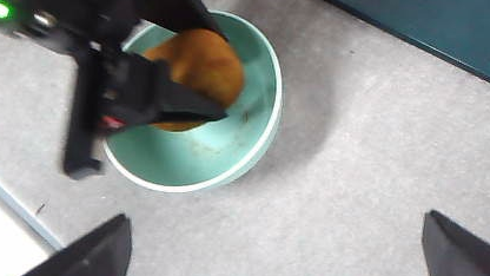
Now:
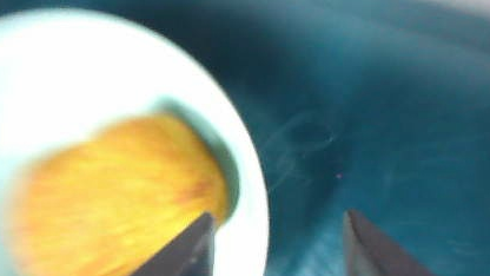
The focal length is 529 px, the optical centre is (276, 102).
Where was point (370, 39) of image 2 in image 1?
out of view
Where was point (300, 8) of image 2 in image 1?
out of view
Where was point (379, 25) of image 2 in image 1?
out of view
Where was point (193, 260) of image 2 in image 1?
on the gripper
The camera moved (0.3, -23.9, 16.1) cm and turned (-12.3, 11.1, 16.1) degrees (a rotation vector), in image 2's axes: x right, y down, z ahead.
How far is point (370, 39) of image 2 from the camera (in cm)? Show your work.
Same point in image 1: out of view, so can't triangulate
Estimated depth: about 19.9 cm
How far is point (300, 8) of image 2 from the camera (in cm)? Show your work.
Same point in image 1: out of view, so can't triangulate
Estimated depth: about 20.3 cm
